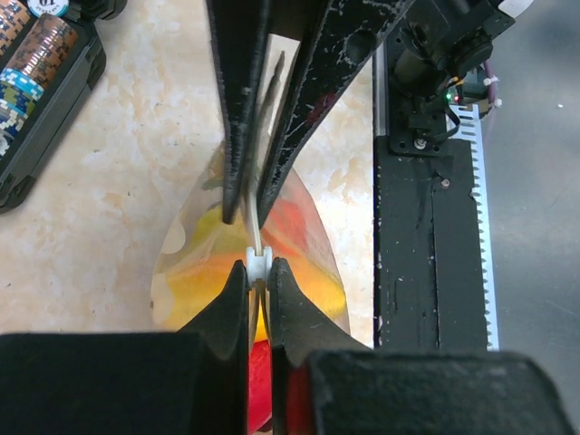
Q: distance between the spot at pixel (x=490, y=333) and the zipper at pixel (x=256, y=237)? Answer: 37.3 cm
How far off is the spot at pixel (x=471, y=305) from the spot at pixel (x=109, y=195)? Answer: 39.5 cm
Which object, the zipper at pixel (x=256, y=237) or the spot at pixel (x=109, y=195), has more distance to the camera? Answer: The spot at pixel (x=109, y=195)
Please estimate how far the spot at pixel (x=381, y=62) lies from the spot at pixel (x=299, y=96). Answer: 40.9 cm
Estimate, in the real 3D scene, the distance from the spot at pixel (x=292, y=279) to the spot at pixel (x=445, y=227). Answer: 36.0 cm
How far from the camera would you say the spot at pixel (x=471, y=305) is? Answer: 42.3 cm
